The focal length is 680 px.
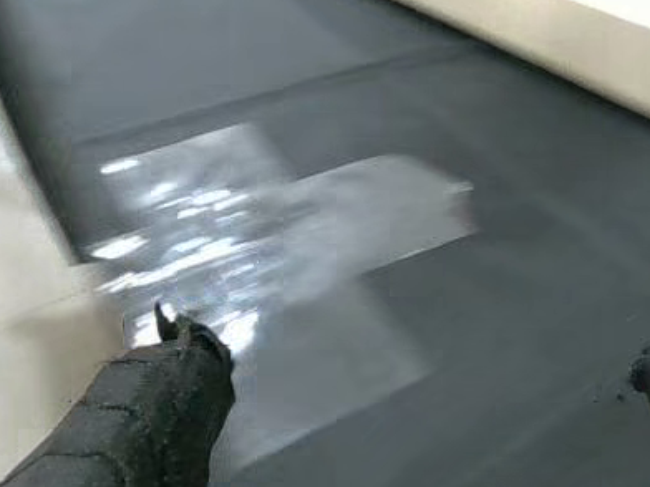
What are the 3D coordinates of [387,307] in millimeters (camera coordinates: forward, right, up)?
(210, 20, -20)

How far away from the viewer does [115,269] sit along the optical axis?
0.230 meters

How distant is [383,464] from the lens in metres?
0.169

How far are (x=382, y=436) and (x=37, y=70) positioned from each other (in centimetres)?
26.6

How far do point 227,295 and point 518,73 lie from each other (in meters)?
0.191

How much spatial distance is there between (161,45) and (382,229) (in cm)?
18.3

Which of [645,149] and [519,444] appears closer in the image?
[519,444]

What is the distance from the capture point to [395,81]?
321mm

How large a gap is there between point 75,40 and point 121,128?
9.6cm

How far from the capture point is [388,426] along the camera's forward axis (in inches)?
6.98

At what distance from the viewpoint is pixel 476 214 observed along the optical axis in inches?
9.59

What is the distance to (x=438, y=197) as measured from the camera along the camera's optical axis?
0.825 feet

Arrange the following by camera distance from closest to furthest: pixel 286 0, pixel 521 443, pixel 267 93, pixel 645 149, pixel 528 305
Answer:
1. pixel 521 443
2. pixel 528 305
3. pixel 645 149
4. pixel 267 93
5. pixel 286 0

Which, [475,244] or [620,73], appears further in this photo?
[620,73]

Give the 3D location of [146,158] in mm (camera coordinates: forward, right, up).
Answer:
(279, -70, 34)

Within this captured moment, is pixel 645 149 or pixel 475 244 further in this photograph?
pixel 645 149

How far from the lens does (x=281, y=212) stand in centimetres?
24.9

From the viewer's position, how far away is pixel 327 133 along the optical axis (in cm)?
28.9

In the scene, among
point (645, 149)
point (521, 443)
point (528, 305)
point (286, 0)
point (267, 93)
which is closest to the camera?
point (521, 443)

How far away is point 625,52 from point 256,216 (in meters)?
0.174

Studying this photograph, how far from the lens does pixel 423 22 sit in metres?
0.369

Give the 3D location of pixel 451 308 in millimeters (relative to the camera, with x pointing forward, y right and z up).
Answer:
(208, 40, -21)

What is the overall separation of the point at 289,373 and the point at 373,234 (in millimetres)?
66
